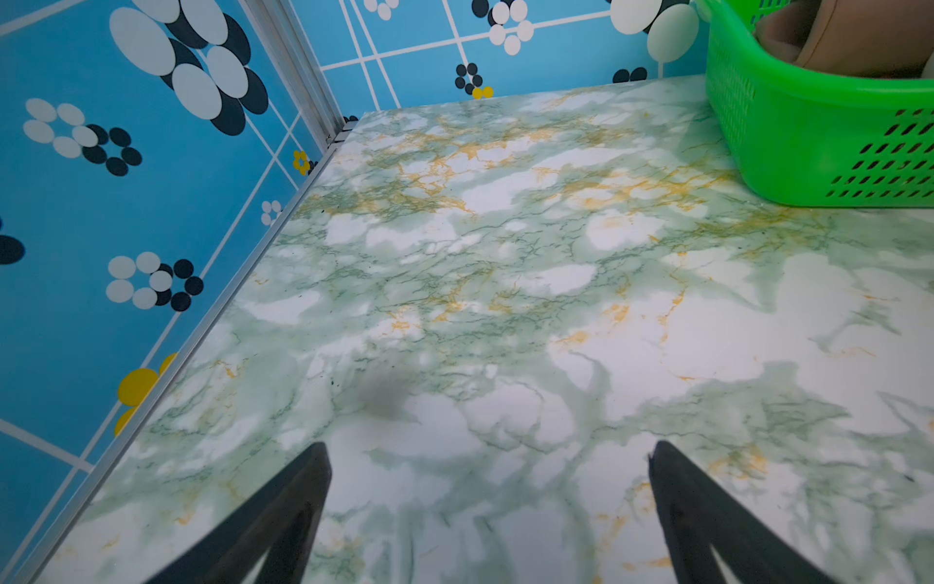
Could you work out how far sideways the hand has to go to line up with the green basket at (828,138), in meters? 0.211 m to the right
What planar move lines the claw up with the tan garment at (844,37), no forward motion, in meters? 0.240 m to the right and 0.122 m up
What is the projected distance from the fingertips to the tan garment at (844,37) along the approach direction, in meters? 0.196 m
